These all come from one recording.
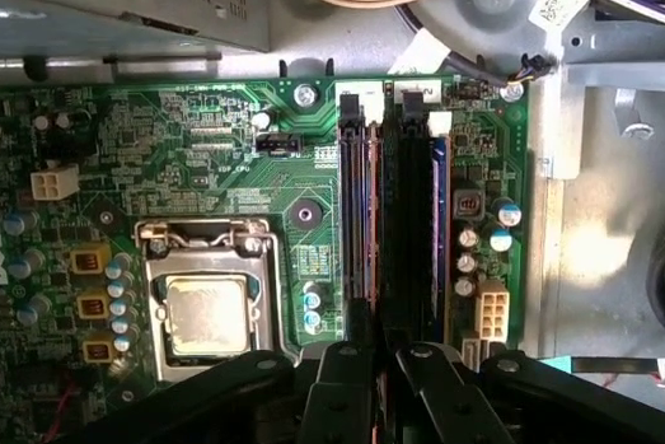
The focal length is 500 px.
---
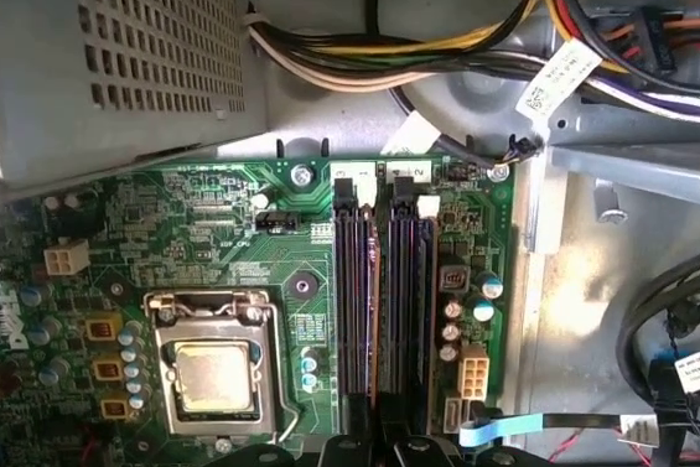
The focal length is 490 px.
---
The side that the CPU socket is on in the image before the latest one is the left.
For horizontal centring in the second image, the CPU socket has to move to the right.
